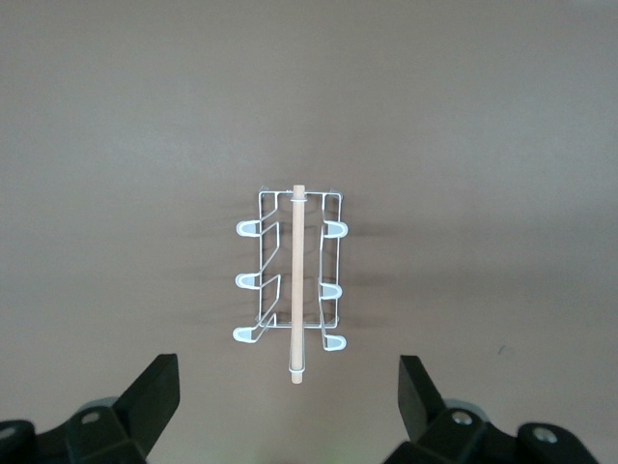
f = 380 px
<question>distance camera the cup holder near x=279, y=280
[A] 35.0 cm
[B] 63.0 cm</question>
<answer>B</answer>
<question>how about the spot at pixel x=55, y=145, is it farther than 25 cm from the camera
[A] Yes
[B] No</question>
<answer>A</answer>
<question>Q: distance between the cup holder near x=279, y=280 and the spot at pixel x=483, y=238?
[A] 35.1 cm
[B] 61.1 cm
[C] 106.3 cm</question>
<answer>A</answer>
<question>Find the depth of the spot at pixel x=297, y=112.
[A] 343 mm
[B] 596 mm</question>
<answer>B</answer>
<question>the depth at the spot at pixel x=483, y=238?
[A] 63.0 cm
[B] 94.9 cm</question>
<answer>A</answer>
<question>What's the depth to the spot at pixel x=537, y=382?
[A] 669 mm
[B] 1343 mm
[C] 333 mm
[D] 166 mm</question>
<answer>A</answer>
